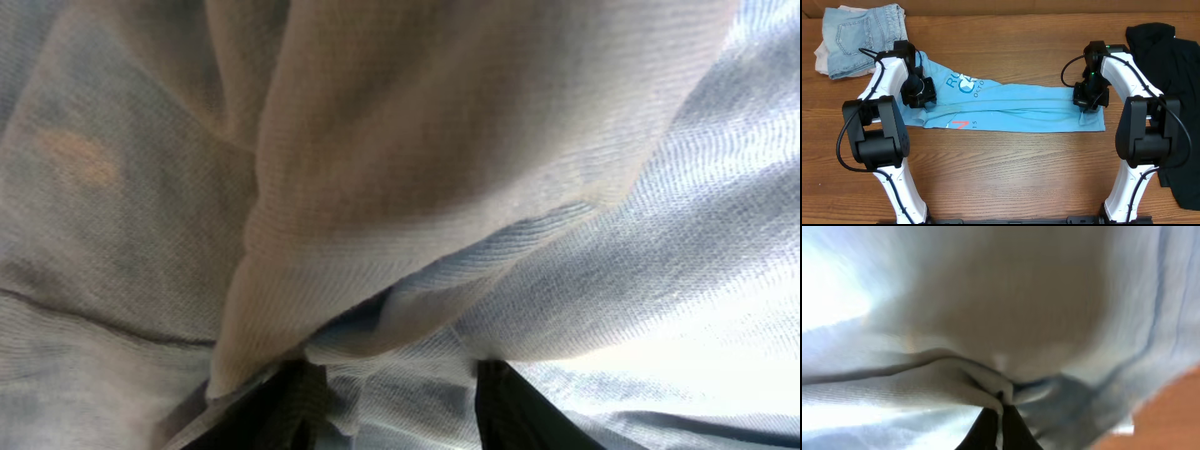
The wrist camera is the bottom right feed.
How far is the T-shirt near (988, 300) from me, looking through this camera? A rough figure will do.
approx. 0.09m
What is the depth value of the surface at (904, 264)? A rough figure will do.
approx. 0.08m
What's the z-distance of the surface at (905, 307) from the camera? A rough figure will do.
approx. 0.09m
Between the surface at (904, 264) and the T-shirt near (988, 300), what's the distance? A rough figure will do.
approx. 0.04m
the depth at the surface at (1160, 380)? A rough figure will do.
approx. 0.12m
